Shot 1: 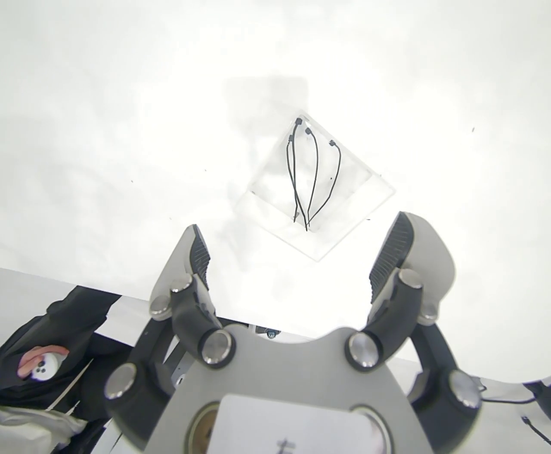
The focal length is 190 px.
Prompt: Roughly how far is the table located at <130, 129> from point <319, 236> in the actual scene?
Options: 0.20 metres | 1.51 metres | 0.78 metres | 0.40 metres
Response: 0.20 metres

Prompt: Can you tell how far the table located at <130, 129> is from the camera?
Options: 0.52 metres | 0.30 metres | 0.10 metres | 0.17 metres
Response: 0.17 metres

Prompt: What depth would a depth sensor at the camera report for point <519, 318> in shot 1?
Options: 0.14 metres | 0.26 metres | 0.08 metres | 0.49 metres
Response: 0.26 metres

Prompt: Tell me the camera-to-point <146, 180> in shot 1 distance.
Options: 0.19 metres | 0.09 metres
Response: 0.19 metres

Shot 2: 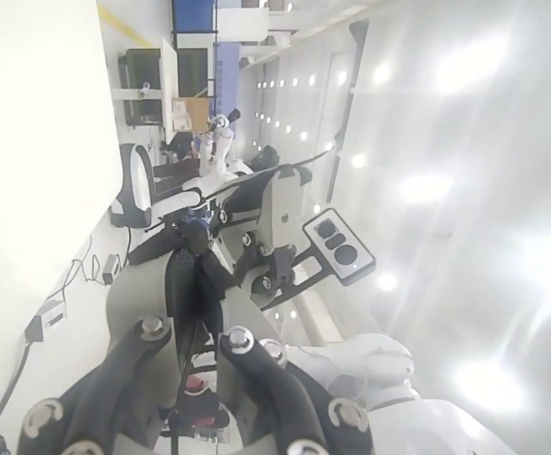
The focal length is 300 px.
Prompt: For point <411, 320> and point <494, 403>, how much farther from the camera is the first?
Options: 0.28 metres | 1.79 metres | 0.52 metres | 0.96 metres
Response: 0.96 metres

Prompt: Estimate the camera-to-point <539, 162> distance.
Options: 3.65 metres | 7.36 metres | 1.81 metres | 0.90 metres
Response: 3.65 metres

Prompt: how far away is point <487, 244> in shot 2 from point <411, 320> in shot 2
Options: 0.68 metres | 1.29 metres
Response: 1.29 metres

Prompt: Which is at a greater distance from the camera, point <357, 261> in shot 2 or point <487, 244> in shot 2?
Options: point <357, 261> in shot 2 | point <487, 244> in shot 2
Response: point <487, 244> in shot 2

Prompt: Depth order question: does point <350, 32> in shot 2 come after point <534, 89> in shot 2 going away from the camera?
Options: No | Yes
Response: Yes

